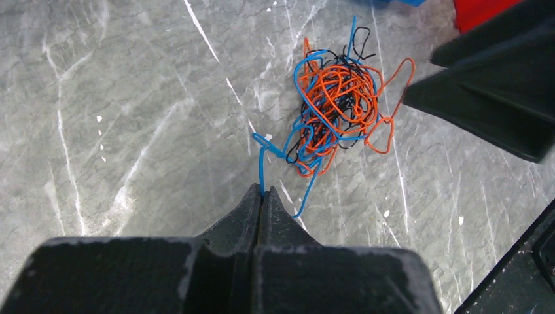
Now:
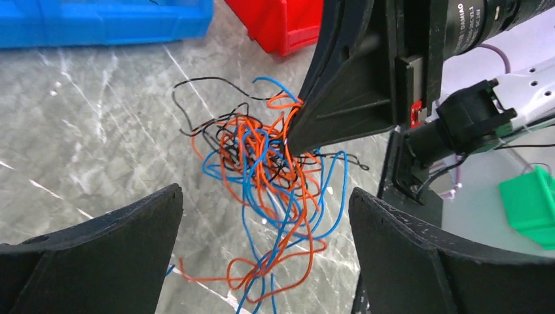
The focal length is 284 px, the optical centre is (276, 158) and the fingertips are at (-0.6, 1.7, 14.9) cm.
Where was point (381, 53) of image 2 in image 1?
out of view
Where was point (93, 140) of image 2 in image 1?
[281, 65]
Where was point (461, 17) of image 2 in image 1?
out of view
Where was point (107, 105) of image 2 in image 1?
[303, 39]
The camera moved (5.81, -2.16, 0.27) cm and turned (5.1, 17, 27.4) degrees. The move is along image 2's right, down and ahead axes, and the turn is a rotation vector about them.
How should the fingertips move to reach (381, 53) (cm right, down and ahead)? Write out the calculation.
Same point in image 1: out of view, so can't triangulate
Estimated depth ≈ 16.1 cm
Right of the camera = (x - centre x) * depth / focal length = (381 - 276) * 16.1 / 284 = 6.0 cm
Down from the camera = (y - centre y) * depth / focal length = (53 - 158) * 16.1 / 284 = -6.0 cm
From the fingertips = (right, down, depth) - fingertips = (6.0, -6.0, 16.1) - (-0.6, 1.7, 14.9) = (6.6, -7.7, 1.2) cm
Is that point where the fingertips would close? no
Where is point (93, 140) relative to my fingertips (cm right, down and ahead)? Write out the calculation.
Same point in image 1: (281, 65)
Lens distortion: small
With the camera's turn undone = (281, 65) rotated by (-5.1, -17, -27.4) degrees = (159, 116)
Disparity in x = 159 - 93 = 66 px
Pixels from centre = 159 - 276 = -117 px
Depth = (focal length * move right - pixels from centre * move ahead) / disparity = (284 * 5.81 - (-117) * 0.27) / 66 = (1650.04 - (-31.59)) / 66 = 1681.63 / 66 = 25.5 cm
Right of the camera ≈ -16.7 cm
Down from the camera ≈ -1.7 cm
From the fingertips = (right, down, depth) - fingertips = (-16.7, -1.7, 25.5) - (-0.6, 1.7, 14.9) = (-16.1, -3.4, 10.6) cm
Is that point where the fingertips would close? no
